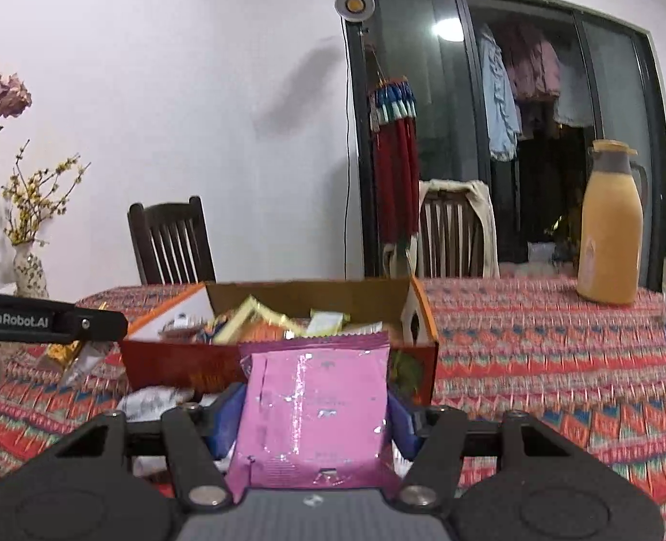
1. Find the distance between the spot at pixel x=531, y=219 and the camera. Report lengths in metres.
roughly 3.35m
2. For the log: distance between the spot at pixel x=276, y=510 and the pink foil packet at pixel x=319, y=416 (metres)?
roughly 0.07m
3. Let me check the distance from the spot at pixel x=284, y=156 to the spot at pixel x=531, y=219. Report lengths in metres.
roughly 2.72m
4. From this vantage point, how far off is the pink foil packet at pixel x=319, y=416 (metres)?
roughly 0.12m
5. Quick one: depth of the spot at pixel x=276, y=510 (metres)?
roughly 0.05m
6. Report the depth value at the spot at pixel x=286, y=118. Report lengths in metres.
roughly 1.95m
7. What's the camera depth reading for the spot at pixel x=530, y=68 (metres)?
roughly 2.32m
